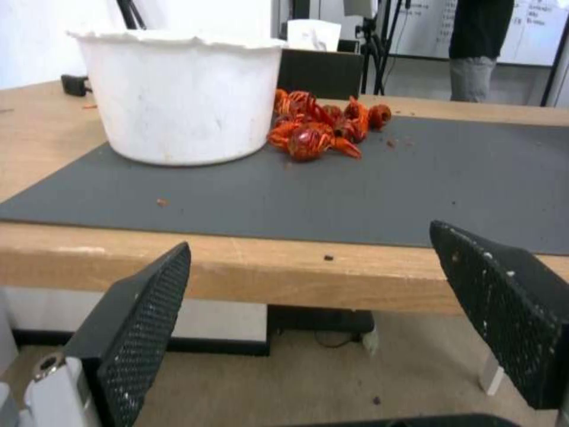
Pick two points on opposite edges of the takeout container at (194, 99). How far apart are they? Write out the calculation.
Physical span ~ 17.3 cm
Opposite edges: (93, 91), (272, 106)
Apparent span = sqrt((272 - 93)**2 + (106 - 91)**2) = 180 px
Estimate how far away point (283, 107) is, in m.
0.40
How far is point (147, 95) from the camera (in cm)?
24.5
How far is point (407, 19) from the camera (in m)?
2.27
